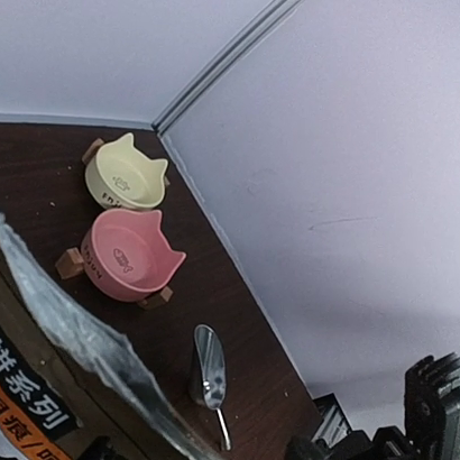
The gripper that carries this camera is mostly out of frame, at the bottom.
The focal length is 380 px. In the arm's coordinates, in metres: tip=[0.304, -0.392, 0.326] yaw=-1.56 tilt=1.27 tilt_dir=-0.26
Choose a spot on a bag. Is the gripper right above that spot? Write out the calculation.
Bag: at (21, 378)
Where the gripper would land: (188, 459)
Error right in the picture ≈ -0.045 m
Error up in the picture ≈ 0.018 m
Picture right, in the arm's axes = (cos(yaw), sin(yaw)) = (cos(-1.56), sin(-1.56)) = (0.011, -1.000)
Picture up, in the arm's axes = (-sin(yaw), cos(yaw)) = (1.000, 0.011)
Move = error right * picture right + error up * picture up = -0.045 * (0.011, -1.000) + 0.018 * (1.000, 0.011) = (0.018, 0.045) m
Goal = tip + move = (0.304, -0.392) + (0.018, 0.045) = (0.322, -0.347) m
Distance to move = sqrt(0.018^2 + 0.045^2) = 0.048 m
Lined up (within 0.02 m)? 0.048 >= 0.02, so no
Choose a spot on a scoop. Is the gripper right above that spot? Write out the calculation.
Scoop: at (208, 380)
Where the gripper would land: (188, 459)
Error right in the picture ≈ 0.228 m
Error up in the picture ≈ 0.179 m
Picture right, in the arm's axes = (cos(yaw), sin(yaw)) = (cos(-1.56), sin(-1.56)) = (0.011, -1.000)
Picture up, in the arm's axes = (-sin(yaw), cos(yaw)) = (1.000, 0.011)
Move = error right * picture right + error up * picture up = 0.228 * (0.011, -1.000) + 0.179 * (1.000, 0.011) = (0.182, -0.226) m
Goal = tip + move = (0.304, -0.392) + (0.182, -0.226) = (0.486, -0.618) m
Distance to move = sqrt(0.182^2 + (-0.226)^2) = 0.290 m
Lined up (within 0.02 m)? 0.290 >= 0.02, so no
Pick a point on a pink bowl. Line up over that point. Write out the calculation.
Pink bowl: at (130, 259)
Where the gripper would land: (188, 459)
Error right in the picture ≈ 0.103 m, after correcting for the viewing angle (in raw pixels, the point is left of the landing spot)
Error up in the picture ≈ 0.329 m
Picture right, in the arm's axes = (cos(yaw), sin(yaw)) = (cos(-1.56), sin(-1.56)) = (0.011, -1.000)
Picture up, in the arm's axes = (-sin(yaw), cos(yaw)) = (1.000, 0.011)
Move = error right * picture right + error up * picture up = 0.103 * (0.011, -1.000) + 0.329 * (1.000, 0.011) = (0.330, -0.099) m
Goal = tip + move = (0.304, -0.392) + (0.330, -0.099) = (0.634, -0.491) m
Distance to move = sqrt(0.330^2 + (-0.099)^2) = 0.345 m
Lined up before moving (within 0.02 m)? 0.345 >= 0.02, so no
